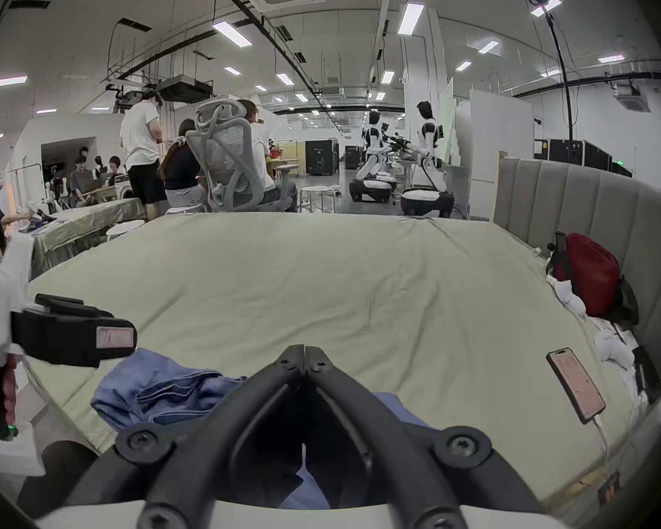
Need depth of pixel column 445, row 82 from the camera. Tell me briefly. About 13.1 feet.
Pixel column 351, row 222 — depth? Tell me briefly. 3.3 feet.
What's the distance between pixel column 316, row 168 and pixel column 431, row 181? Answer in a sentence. I get 15.7 feet.
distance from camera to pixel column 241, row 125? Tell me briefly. Close to 3.4 feet.
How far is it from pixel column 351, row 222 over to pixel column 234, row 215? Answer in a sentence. They're about 2.0 feet apart.
